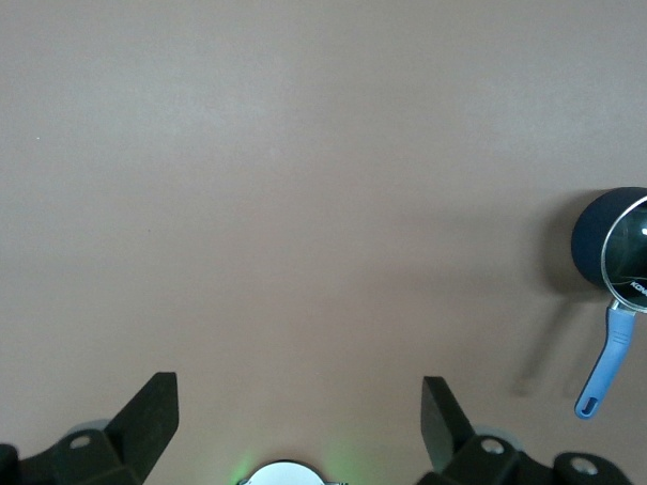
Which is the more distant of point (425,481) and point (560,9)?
Point (560,9).
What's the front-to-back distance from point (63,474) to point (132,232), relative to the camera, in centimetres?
54.4 cm.
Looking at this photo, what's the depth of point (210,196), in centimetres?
62.3 cm.
